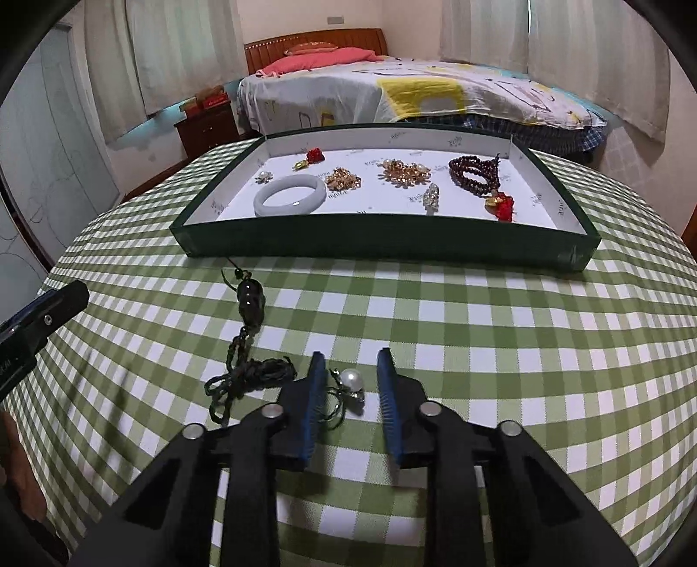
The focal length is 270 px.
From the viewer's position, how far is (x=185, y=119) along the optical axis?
4.558 ft

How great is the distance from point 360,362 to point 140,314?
0.185 meters

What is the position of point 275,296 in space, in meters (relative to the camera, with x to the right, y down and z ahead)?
(-0.049, 0.002, 0.167)

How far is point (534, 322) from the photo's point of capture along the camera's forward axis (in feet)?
0.437

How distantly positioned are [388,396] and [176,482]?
2.90 inches

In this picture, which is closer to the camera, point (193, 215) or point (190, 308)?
point (190, 308)

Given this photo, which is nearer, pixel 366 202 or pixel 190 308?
pixel 190 308

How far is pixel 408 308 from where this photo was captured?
151 mm

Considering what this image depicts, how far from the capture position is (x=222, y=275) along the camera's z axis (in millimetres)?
185

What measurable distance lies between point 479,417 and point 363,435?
0.056 m

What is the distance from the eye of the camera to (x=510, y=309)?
0.465 feet

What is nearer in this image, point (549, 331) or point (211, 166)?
point (549, 331)

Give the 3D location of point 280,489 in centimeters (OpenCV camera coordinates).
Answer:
(-3.2, 8.9, 9.4)

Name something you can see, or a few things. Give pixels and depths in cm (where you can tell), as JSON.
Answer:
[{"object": "white bangle", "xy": [290, 196]}, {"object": "pearl ring", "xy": [352, 382]}, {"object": "cord", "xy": [263, 374]}, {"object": "red charm", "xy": [315, 155], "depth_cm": 28.6}, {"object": "dark green tray", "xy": [392, 247], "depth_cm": 16.7}, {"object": "dark bead bracelet", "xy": [475, 172]}]

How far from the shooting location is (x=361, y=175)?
0.841 ft

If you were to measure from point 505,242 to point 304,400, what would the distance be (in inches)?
5.71

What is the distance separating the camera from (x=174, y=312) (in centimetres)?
16.8

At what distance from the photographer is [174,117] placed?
152.6cm
